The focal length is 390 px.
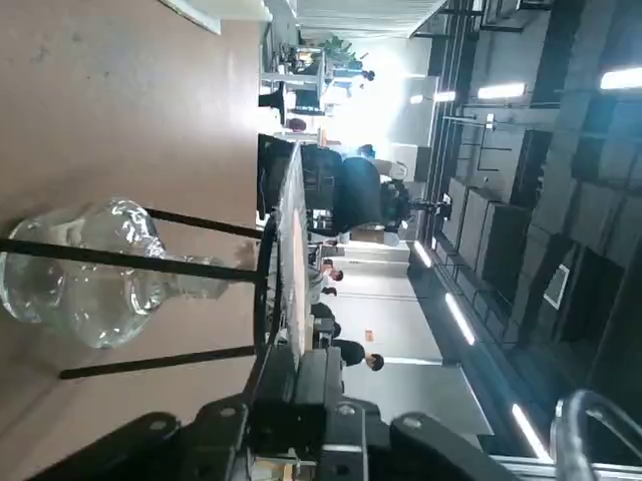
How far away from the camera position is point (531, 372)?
4.528m

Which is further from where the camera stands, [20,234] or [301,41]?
[301,41]

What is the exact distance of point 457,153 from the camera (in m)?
6.332

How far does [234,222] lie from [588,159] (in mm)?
3933

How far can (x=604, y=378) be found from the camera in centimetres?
326.9

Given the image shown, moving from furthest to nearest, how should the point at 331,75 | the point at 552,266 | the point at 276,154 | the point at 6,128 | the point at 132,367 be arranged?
the point at 331,75 → the point at 552,266 → the point at 276,154 → the point at 132,367 → the point at 6,128

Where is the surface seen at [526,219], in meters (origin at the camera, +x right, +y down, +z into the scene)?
(2.592, -0.318, 4.954)

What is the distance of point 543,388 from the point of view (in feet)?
14.115

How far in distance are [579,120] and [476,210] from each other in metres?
2.153

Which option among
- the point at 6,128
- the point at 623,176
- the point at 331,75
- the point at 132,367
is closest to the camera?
the point at 6,128

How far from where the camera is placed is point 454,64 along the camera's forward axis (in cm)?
595.0

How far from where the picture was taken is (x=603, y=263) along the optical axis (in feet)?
12.005

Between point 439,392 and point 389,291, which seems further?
point 389,291

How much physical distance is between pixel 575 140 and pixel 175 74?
413.8cm

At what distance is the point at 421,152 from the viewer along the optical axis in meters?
6.361

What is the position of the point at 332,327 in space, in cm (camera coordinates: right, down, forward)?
(6.2, 60.6, 285.1)

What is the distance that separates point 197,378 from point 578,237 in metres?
3.999

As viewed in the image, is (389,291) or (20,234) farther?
(389,291)

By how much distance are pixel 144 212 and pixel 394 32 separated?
7253 mm

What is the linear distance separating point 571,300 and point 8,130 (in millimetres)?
4540

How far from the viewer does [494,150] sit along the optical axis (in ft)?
17.787

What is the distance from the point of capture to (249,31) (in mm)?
633

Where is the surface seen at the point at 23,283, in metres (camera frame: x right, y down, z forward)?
(-0.139, 0.018, 0.178)
